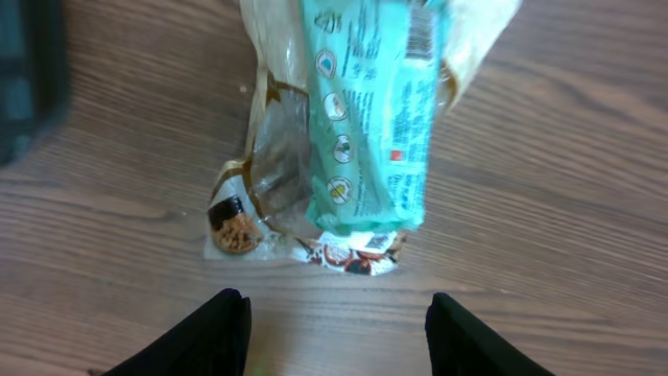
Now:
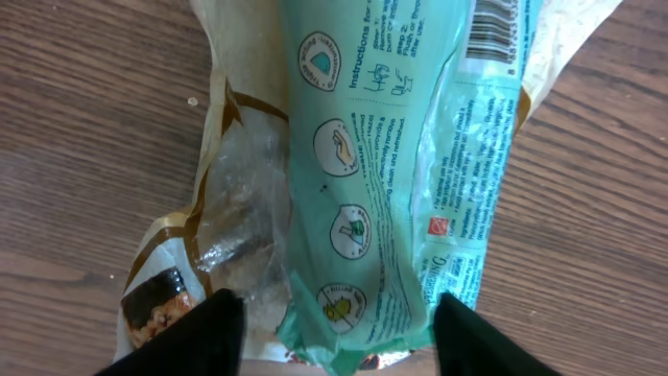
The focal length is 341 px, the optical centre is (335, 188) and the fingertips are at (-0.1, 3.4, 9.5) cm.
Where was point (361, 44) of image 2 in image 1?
[346, 54]
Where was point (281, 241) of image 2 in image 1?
[304, 171]
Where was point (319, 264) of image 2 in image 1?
[327, 168]
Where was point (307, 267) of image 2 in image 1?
[320, 172]
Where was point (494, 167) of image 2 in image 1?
[425, 119]
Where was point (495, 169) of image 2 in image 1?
[425, 120]
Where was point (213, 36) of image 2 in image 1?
[263, 49]
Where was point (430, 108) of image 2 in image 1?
[387, 86]
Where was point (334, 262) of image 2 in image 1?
[335, 166]
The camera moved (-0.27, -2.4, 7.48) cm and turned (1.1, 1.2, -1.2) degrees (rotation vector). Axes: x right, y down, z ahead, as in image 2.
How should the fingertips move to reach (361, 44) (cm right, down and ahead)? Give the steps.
Same point in image 1: (346, 54)
Lens distortion: small
With the camera's turn undone = (346, 54) rotated by (-1.1, -1.2, 1.2) degrees = (342, 62)
Shift in x = 342 − 361 = -19 px
Pixels from centre = 342 − 335 = 7 px
Depth = (focal length × move right − pixels from centre × move ahead) ÷ shift = (341 × (-0.27) − 7 × 7.48) ÷ (-19) = (-92.07 − 52.36) ÷ (-19) = -144.43 ÷ (-19) = 7.6 cm
Right of the camera = (x − centre x) × depth ÷ focal length = (361 − 335) × 7.6 ÷ 341 = 0.6 cm
Down from the camera = (y − centre y) × depth ÷ focal length = (44 − 188) × 7.6 ÷ 341 = -3.2 cm
From the fingertips = (right, down, depth) − fingertips = (0.6, -3.2, 7.6) − (-0.1, 3.4, 9.5) = (0.7, -6.6, -1.9) cm
Between the fingers? no
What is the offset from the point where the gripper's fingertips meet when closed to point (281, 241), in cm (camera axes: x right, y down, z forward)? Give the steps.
Same point in image 1: (304, 171)
Lens distortion: small
With the camera's turn undone = (304, 171) rotated by (-1.1, -1.2, 1.2) degrees = (297, 177)
Shift in y = 177 − 241 = -64 px
Pixels from centre = 177 − 188 = -11 px
Depth = (focal length × move down − pixels from centre × move ahead) ÷ shift = (341 × (-2.4) − (-11) × 7.48) ÷ (-64) = (-818.4 − (-82.28)) ÷ (-64) = -736.12 ÷ (-64) = 11.5 cm
Right of the camera = (x − centre x) × depth ÷ focal length = (281 − 335) × 11.5 ÷ 341 = -1.8 cm
Down from the camera = (y − centre y) × depth ÷ focal length = (241 − 188) × 11.5 ÷ 341 = 1.8 cm
From the fingertips = (right, down, depth) − fingertips = (-1.8, 1.8, 11.5) − (-0.1, 3.4, 9.5) = (-1.7, -1.6, 2.0) cm
Between the fingers? no
